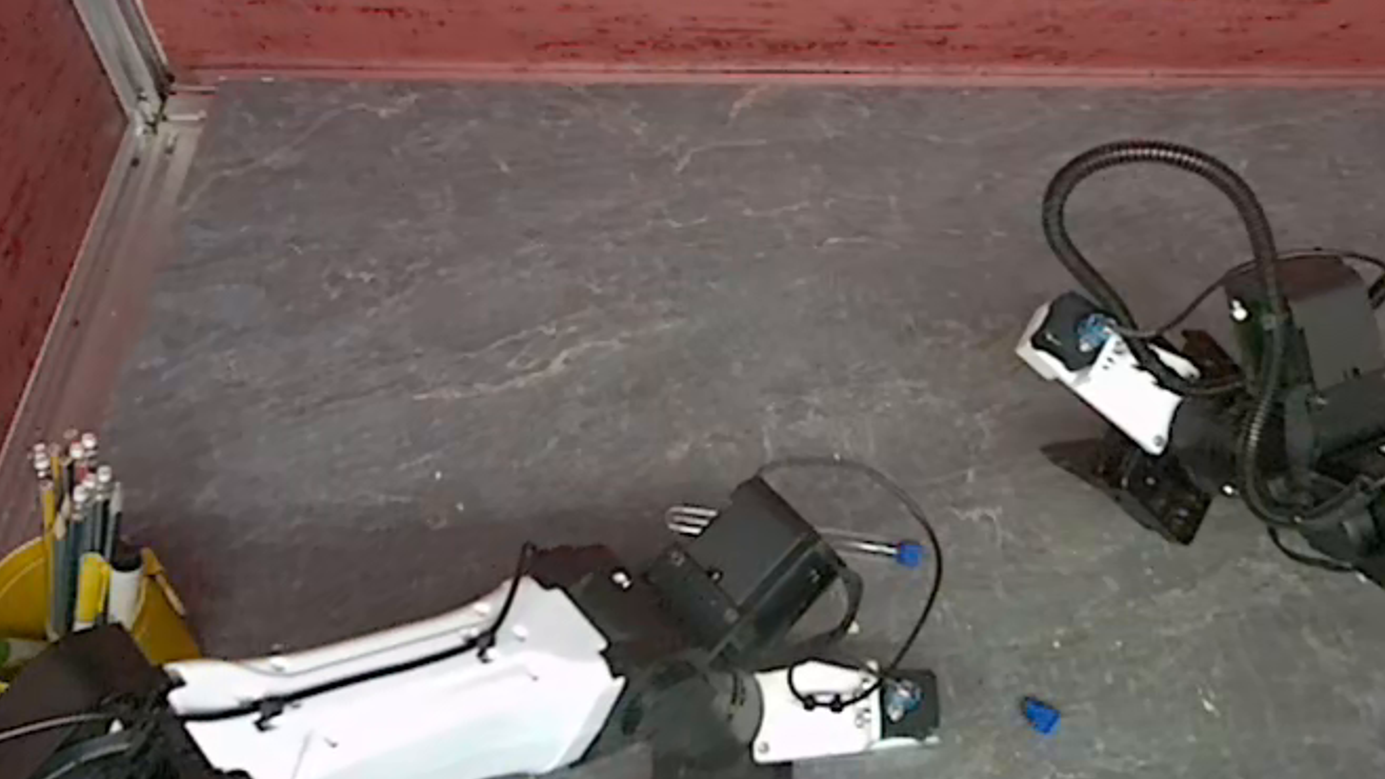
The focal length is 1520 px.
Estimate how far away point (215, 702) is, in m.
0.48
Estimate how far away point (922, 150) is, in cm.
119.7
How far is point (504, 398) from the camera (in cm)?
104.2
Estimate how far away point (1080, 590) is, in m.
0.96
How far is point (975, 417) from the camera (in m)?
1.04
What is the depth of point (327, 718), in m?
0.50
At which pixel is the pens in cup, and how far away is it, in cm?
(81, 497), 80.2 cm
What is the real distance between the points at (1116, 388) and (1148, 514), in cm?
7.3
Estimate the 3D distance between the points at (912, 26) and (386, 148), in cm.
42.8
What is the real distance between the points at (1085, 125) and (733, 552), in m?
0.62
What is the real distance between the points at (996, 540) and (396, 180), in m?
0.54
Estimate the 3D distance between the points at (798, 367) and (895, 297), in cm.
9.5
